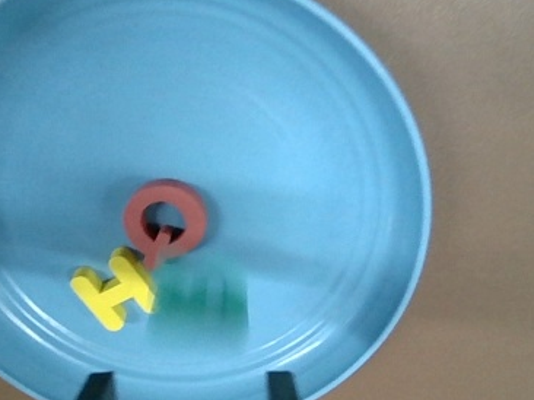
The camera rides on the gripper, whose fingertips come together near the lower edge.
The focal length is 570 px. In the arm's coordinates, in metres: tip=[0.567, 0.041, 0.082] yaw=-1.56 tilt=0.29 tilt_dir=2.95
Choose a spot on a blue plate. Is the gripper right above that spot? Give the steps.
Blue plate: pixel (51, 104)
Going straight down, the gripper lands at: (210, 263)
Error right in the image ≈ -0.058 m
Error up in the image ≈ 0.068 m
Image right, in the arm's axes = (cos(yaw), sin(yaw)) = (cos(-1.56), sin(-1.56)) = (0.011, -1.000)
Image up, in the arm's axes = (-sin(yaw), cos(yaw)) = (1.000, 0.011)
Move = error right · image right + error up · image up = -0.058 · (0.011, -1.000) + 0.068 · (1.000, 0.011) = (0.067, 0.059) m
New position = tip + move = (0.567, 0.041) + (0.067, 0.059) = (0.634, 0.100) m
Distance to move = √(0.067² + 0.059²) = 0.089 m
Lined up (within 0.02 m)? 0.089 ≥ 0.02, so no
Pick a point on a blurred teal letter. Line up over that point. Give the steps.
Blurred teal letter: pixel (202, 301)
Going straight down, the gripper lands at: (210, 263)
Error right in the image ≈ -0.004 m
Error up in the image ≈ -0.019 m
Image right, in the arm's axes = (cos(yaw), sin(yaw)) = (cos(-1.56), sin(-1.56)) = (0.011, -1.000)
Image up, in the arm's axes = (-sin(yaw), cos(yaw)) = (1.000, 0.011)
Move = error right · image right + error up · image up = -0.004 · (0.011, -1.000) + (-0.019) · (1.000, 0.011) = (-0.019, 0.004) m
New position = tip + move = (0.567, 0.041) + (-0.019, 0.004) = (0.548, 0.045) m
Distance to move = √((-0.019)² + 0.004²) = 0.019 m
Lined up already (within 0.02 m)? 0.019 < 0.02, so yes
